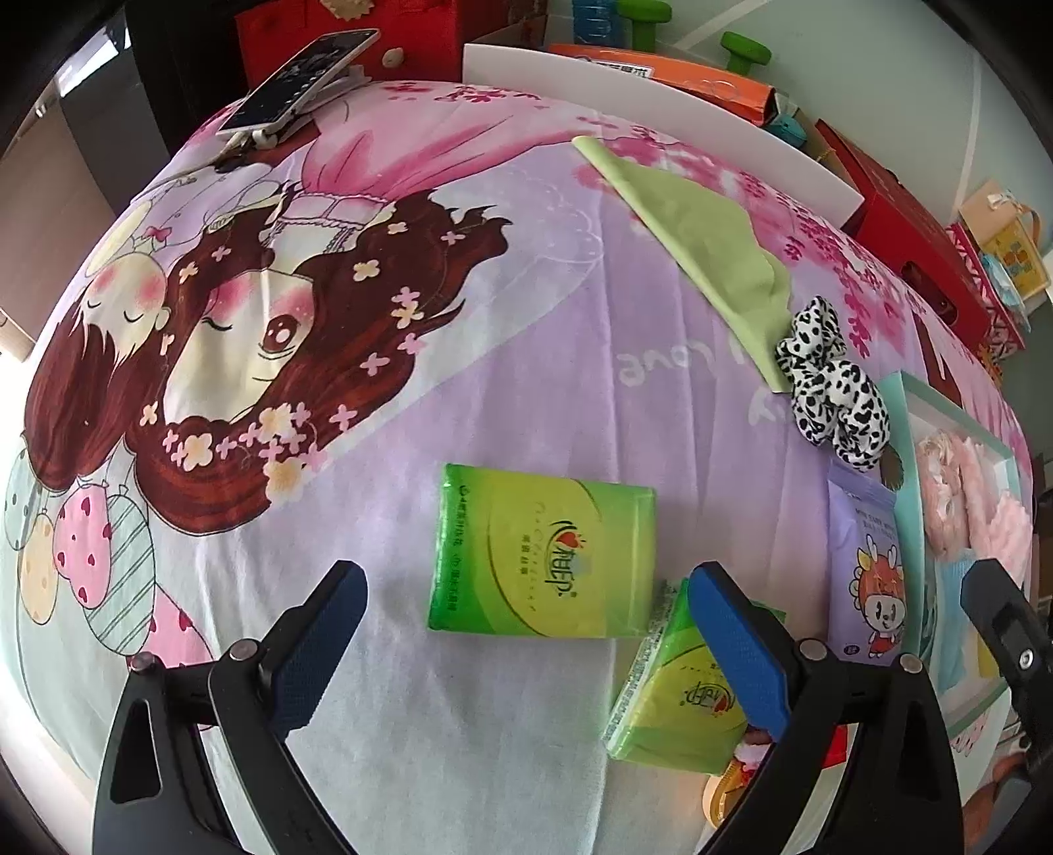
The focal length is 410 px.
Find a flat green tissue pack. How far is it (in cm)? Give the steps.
Pixel: (543, 560)
Endpoints: (537, 636), (553, 477)
Apparent size = sqrt((553 - 537)^2 + (636 - 477)^2) = 160 px
True size ≈ 4.5 cm
Distance from the camera = focal length * true size / apparent size = 410 * 4.5 / 160 = 11.5 cm
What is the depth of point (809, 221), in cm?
23.6
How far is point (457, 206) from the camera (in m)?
0.179
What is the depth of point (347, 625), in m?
0.096
